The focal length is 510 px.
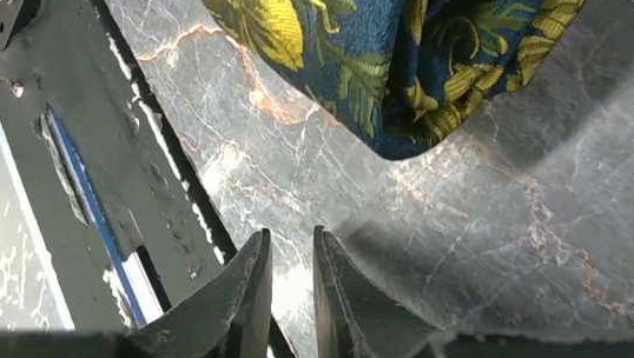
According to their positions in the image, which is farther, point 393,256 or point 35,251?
point 35,251

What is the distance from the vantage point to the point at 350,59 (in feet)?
0.278

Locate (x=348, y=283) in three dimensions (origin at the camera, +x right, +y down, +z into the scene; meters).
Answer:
(0.006, 0.021, 0.101)

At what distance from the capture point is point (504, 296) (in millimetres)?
128

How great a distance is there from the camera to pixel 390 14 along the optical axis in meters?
0.077

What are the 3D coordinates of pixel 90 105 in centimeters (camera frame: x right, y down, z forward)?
(-11.1, -3.6, 24.5)

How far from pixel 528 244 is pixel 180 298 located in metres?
0.138

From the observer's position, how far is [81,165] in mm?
251

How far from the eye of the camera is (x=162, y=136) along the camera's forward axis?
0.696 feet

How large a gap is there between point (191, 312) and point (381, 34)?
0.181 ft

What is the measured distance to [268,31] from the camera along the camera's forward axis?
95 millimetres

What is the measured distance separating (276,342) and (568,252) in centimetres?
10.0

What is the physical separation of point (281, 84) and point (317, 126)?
2.1cm

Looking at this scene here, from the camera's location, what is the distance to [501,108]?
0.418ft

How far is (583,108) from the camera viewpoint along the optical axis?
4.58 inches

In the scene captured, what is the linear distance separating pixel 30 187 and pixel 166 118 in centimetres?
12.4

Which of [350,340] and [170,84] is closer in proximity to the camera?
[350,340]

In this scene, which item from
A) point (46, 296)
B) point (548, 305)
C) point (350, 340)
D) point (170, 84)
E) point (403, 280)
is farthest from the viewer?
point (46, 296)

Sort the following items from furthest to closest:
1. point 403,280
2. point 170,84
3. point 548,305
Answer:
point 170,84, point 403,280, point 548,305

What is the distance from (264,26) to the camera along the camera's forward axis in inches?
3.74

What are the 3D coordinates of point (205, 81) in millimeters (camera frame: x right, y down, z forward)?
(-43, -37, 194)
